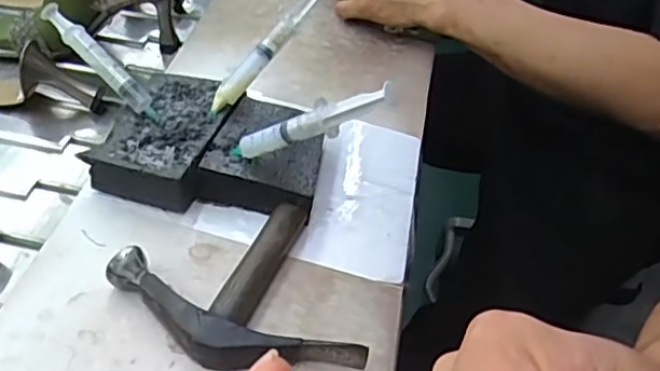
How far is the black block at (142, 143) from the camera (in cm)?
51.9
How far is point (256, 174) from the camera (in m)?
0.49
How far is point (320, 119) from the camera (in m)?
0.44
